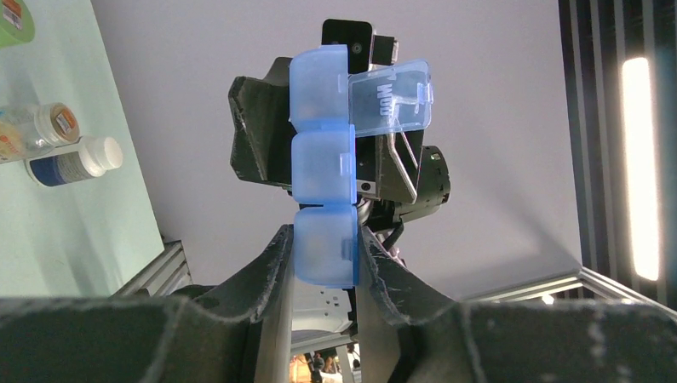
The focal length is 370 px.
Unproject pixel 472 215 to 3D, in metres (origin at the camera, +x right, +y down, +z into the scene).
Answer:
(0.313, 0.057, 0.864)

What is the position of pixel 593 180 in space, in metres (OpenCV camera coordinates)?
(1.510, -0.063, 2.180)

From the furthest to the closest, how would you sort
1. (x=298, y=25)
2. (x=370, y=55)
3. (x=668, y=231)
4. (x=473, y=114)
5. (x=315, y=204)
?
(x=668, y=231) > (x=473, y=114) > (x=298, y=25) > (x=370, y=55) > (x=315, y=204)

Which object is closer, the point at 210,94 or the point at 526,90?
the point at 210,94

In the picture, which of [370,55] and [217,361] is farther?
[370,55]

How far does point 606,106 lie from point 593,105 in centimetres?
10.2

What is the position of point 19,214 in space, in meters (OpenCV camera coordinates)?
(-0.339, 0.025, 0.379)

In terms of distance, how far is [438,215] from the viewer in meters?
0.854

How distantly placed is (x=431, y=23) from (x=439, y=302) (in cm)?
81.7

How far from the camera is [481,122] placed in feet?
2.711

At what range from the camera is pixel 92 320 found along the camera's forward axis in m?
0.033

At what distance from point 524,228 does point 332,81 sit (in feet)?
2.929

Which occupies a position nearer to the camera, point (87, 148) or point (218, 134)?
point (87, 148)

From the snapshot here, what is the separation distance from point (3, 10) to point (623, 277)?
2606mm

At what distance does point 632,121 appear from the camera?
1815 millimetres

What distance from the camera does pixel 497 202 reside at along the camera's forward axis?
86.5 centimetres

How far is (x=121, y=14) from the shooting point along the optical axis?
27.84 inches

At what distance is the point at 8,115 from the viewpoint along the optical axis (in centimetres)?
31.9

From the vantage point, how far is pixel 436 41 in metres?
0.785

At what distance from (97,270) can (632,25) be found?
2408 millimetres

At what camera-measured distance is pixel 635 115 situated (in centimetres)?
179.4

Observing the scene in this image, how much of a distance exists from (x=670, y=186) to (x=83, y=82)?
2162 mm

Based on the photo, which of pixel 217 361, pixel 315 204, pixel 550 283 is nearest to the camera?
pixel 217 361
